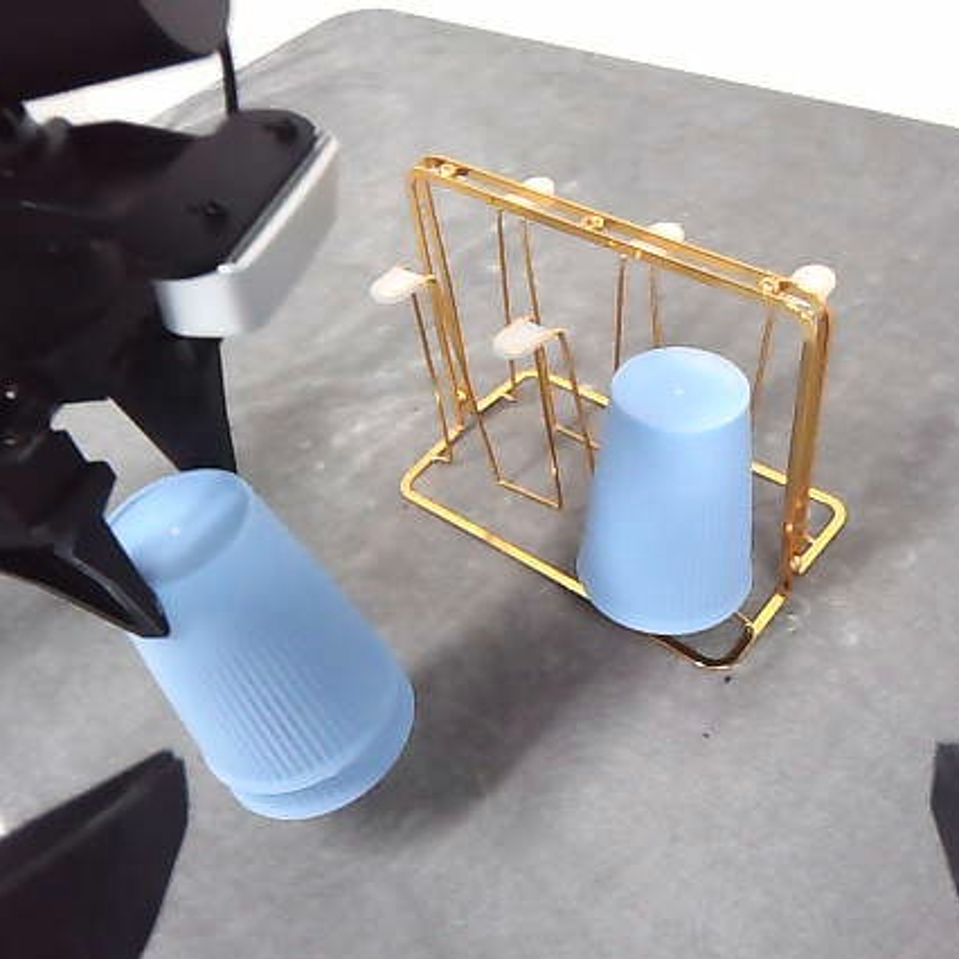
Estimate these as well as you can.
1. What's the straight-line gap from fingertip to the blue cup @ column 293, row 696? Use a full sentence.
The blue cup @ column 293, row 696 is located 256 mm from the end effector's fingertips.
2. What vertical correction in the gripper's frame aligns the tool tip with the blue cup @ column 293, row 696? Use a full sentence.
For the arm to point straight at the blue cup @ column 293, row 696, its up/down shift in the tool frame is 111 mm down.
